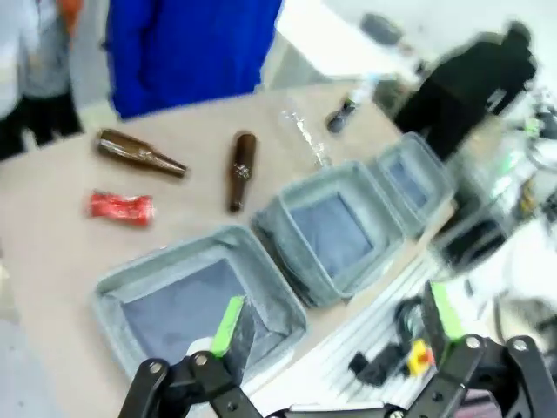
the point at (430, 309) observed depth ... 115 millimeters
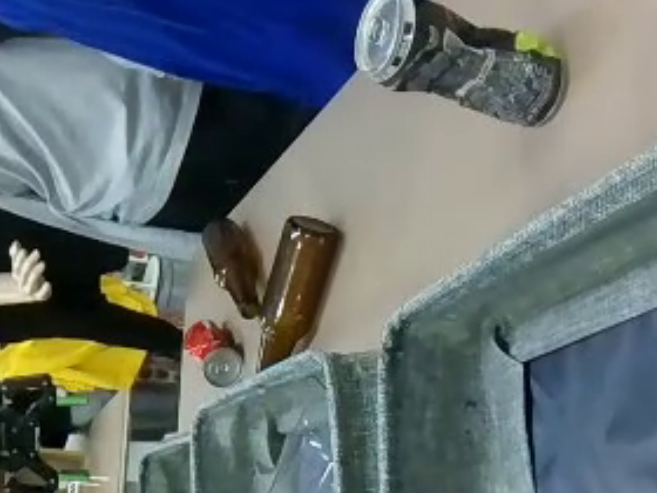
the point at (540, 73) observed depth ... 530 millimeters
